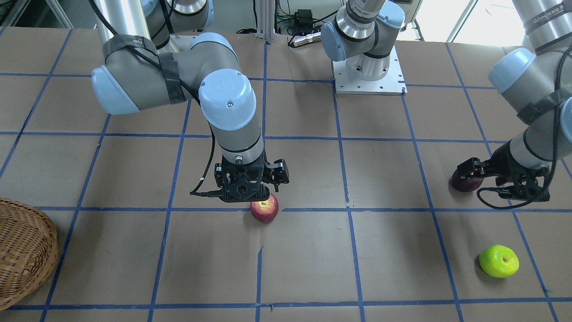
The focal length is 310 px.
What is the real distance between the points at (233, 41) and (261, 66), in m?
0.17
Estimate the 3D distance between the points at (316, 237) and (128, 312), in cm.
47.6
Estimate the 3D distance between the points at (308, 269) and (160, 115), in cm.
65.5
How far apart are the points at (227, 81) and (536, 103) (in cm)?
50.2
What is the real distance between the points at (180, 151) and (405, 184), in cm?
67.7
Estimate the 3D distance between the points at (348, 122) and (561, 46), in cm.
55.2
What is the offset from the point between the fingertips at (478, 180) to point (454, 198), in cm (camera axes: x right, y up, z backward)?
1.5, -6.0, -13.6
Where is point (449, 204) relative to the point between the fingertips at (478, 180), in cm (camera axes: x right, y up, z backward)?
-0.2, -7.6, -13.1
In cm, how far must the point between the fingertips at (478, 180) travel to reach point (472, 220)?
16.2
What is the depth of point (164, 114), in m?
0.99
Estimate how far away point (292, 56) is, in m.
1.15
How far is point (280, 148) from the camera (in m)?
0.95
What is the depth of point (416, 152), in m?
0.97
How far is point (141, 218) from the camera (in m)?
0.83
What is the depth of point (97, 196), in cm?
85.0
